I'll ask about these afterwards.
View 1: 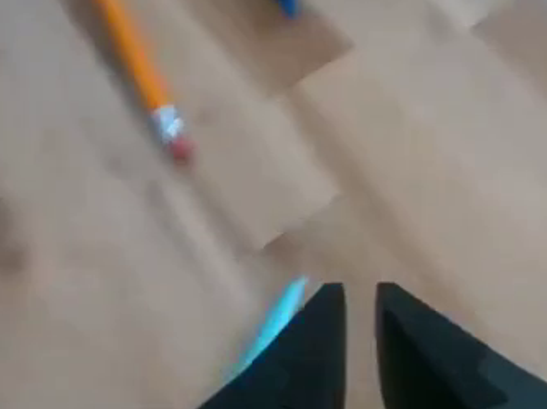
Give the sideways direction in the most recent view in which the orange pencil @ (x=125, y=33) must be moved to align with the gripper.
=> Right.
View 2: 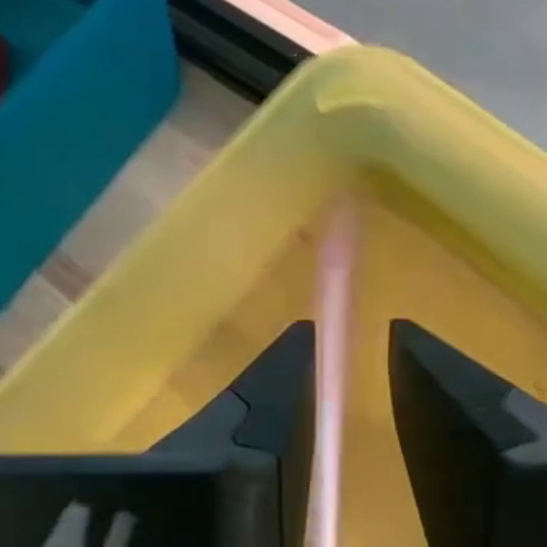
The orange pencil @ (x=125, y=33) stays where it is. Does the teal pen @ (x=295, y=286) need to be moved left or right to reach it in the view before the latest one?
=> Left.
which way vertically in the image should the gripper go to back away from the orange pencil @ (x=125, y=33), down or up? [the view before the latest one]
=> Down.
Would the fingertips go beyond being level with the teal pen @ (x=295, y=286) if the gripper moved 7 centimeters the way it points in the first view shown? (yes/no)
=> Yes.
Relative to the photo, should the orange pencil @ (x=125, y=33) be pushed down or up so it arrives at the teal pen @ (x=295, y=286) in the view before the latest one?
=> Down.
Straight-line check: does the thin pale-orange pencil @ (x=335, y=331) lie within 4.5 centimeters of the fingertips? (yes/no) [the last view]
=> No.
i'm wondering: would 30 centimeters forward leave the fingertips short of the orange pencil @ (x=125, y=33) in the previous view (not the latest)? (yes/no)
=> No.
